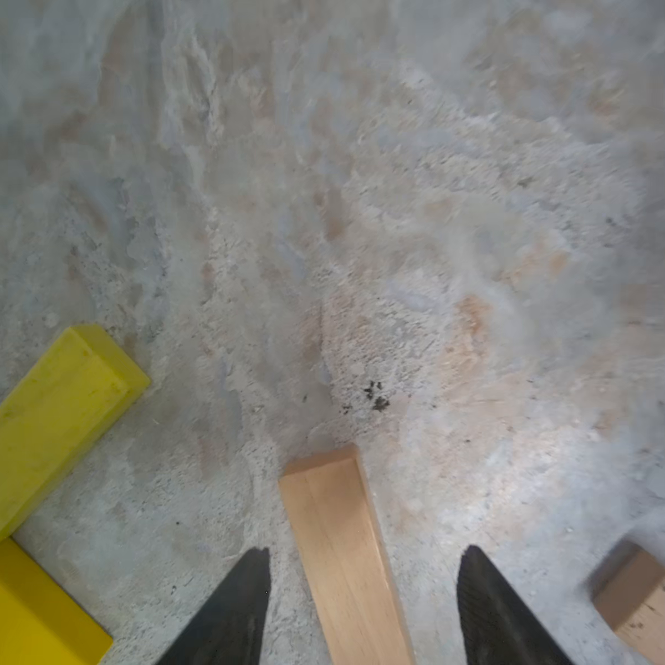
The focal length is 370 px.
> Give the distance from the end effector fingertips to the yellow block at (82, 384).
Options: 0.172m | 0.106m
0.106m
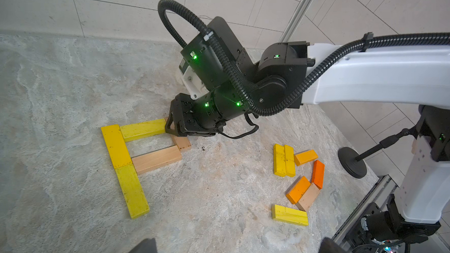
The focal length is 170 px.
> Give the distance from the end effector fingertips to the yellow block at (138, 206).
Options: 0.248m | 0.385m
0.248m
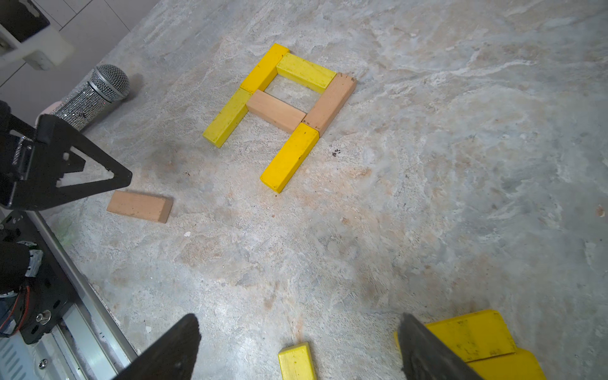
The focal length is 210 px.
> Give the distance from the end effector fingertips to the tan block at (332, 99).
Options: 0.157m | 0.267m | 0.092m | 0.454m
0.267m
